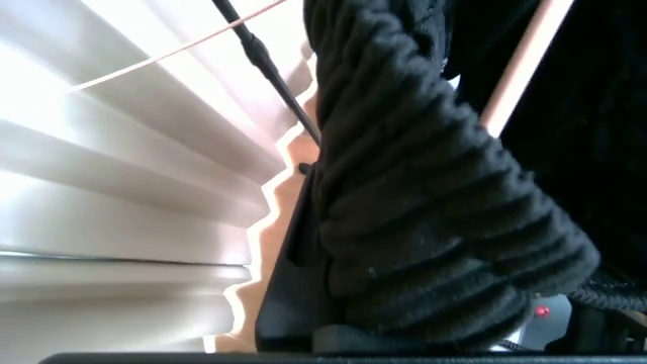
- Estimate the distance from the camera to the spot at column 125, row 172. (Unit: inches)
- The spot at column 125, row 172 sits about 29.8 inches away.
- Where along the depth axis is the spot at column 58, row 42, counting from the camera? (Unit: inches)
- Around 22.7 inches.
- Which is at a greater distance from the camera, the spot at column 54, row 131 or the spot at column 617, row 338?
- The spot at column 617, row 338 is farther.
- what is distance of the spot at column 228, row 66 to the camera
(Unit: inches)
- About 38.9 inches.
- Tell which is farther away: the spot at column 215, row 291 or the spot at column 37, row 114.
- The spot at column 215, row 291 is farther.
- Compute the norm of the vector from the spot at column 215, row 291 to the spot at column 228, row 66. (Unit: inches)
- roughly 31.7 inches
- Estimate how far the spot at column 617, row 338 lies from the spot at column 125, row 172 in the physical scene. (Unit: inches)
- About 48.1 inches apart.
